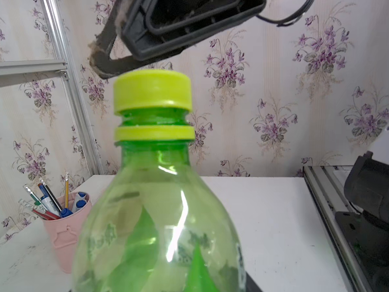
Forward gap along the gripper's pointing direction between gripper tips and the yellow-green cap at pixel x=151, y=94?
1.1 centimeters.
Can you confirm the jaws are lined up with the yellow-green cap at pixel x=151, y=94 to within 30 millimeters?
No.
